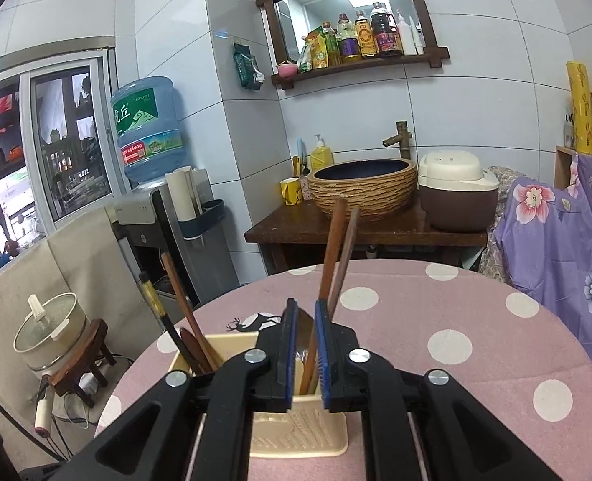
which one closer to camera, pixel (155, 377) or pixel (461, 184)? -> pixel (155, 377)
Can you tell if pixel (456, 135) is more than 40 centimetres away from the camera? Reply YES or NO. -> YES
What's the depth to pixel (379, 349) (cm)? -> 33.7 centimetres
Work out how far pixel (264, 41) is from the camera's viewpoint. [cm] -> 94.2 centimetres
From where this photo was taken, how far away is pixel (335, 107) (cm)? -> 100.4 centimetres
Estimate the distance from the camera to pixel (313, 403). [cm] -> 14.6 centimetres
